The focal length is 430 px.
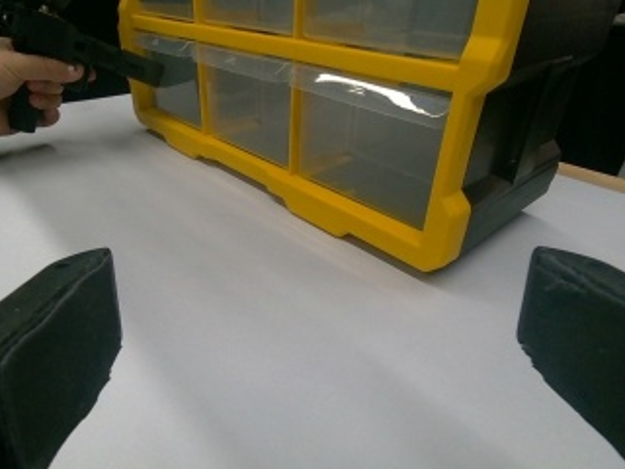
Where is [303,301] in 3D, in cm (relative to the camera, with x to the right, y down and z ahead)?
(-0.5, 3.7, 23.5)

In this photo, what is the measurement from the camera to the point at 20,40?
0.338m

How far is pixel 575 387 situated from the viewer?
8.0cm

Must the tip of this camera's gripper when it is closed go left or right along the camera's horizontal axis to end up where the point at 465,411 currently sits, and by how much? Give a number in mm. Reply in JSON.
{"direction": "right", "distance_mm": 63}

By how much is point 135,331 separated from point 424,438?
0.141 meters

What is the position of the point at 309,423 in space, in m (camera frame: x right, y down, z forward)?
(-0.001, 0.076, 0.170)

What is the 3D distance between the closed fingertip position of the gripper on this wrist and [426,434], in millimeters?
102

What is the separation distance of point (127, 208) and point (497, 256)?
266mm

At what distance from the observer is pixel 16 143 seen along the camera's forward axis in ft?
1.377

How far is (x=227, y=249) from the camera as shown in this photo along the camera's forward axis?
0.276 metres

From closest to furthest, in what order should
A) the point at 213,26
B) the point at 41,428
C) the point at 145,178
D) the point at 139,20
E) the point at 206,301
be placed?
the point at 41,428
the point at 206,301
the point at 213,26
the point at 145,178
the point at 139,20

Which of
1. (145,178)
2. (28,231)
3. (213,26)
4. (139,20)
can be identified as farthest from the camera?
(139,20)

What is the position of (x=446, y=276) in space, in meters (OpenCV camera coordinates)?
(0.080, 0.025, 0.263)

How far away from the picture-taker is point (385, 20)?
22.9 cm

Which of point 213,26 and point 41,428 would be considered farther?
point 213,26

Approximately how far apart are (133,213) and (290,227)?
119 millimetres

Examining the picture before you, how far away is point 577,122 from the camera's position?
147.8 cm

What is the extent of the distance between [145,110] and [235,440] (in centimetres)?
40.0

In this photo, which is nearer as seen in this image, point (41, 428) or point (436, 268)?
point (41, 428)

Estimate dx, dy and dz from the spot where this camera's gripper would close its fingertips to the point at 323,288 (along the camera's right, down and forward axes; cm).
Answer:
(0.6, 2.5, 13.4)

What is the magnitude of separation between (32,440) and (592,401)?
0.090 m

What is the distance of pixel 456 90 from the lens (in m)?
0.205

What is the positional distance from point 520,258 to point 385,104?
0.453ft

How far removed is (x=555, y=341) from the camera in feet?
0.274

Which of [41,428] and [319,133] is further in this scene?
[319,133]

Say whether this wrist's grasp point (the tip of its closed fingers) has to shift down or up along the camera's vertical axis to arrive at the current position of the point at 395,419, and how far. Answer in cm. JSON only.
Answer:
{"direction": "down", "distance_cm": 6.8}

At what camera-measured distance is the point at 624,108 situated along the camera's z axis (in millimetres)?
1385
